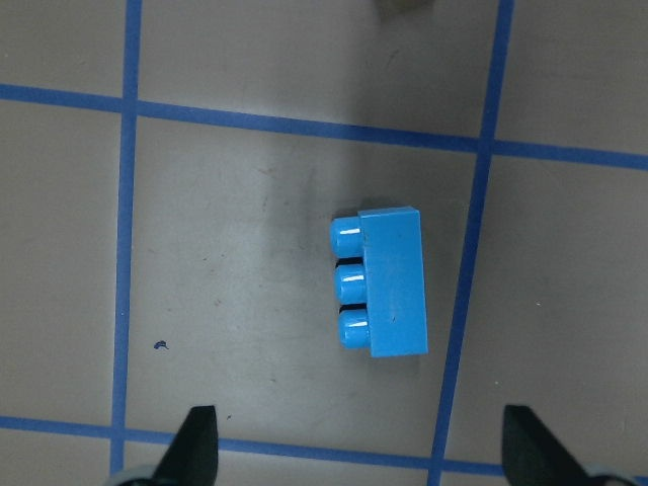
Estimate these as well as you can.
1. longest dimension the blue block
Approx. 9.5 centimetres.
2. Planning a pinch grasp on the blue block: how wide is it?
Approx. 5.6 centimetres.
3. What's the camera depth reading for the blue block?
Approx. 29.5 centimetres.
